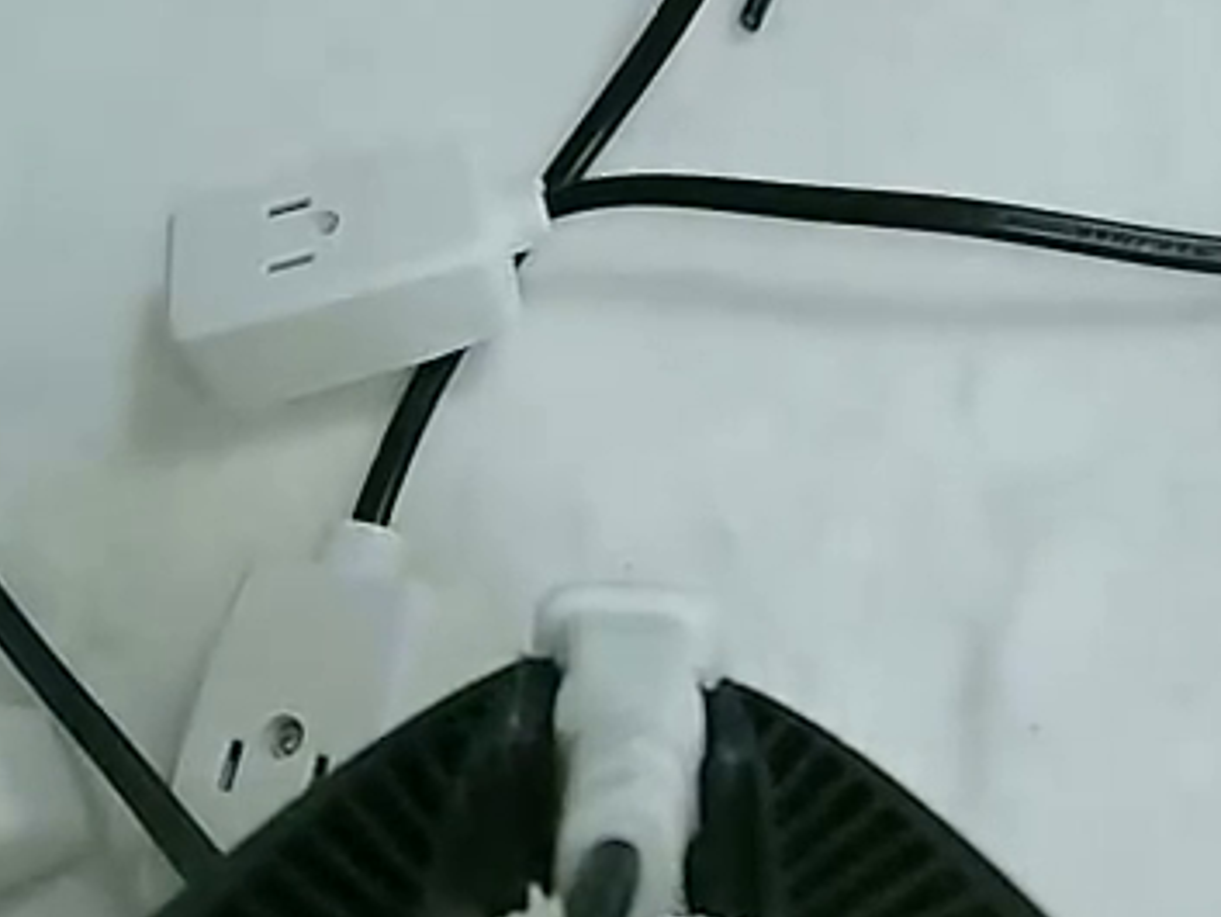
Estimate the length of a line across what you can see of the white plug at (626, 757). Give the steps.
True span: about 1.1 cm
Edge pixels: (562, 757), (700, 757)
Apparent span = 700 - 562 = 138 px
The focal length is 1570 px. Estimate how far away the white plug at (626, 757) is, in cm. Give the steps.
Depth = focal length * true span / apparent span = 1570 * 1.1 / 138 = 12.5 cm
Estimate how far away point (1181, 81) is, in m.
0.240
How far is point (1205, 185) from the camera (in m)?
0.233
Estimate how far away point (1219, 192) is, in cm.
23.3
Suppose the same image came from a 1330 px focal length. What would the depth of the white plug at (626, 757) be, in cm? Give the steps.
Depth = focal length * true span / apparent span = 1330 * 1.1 / 138 = 10.6 cm
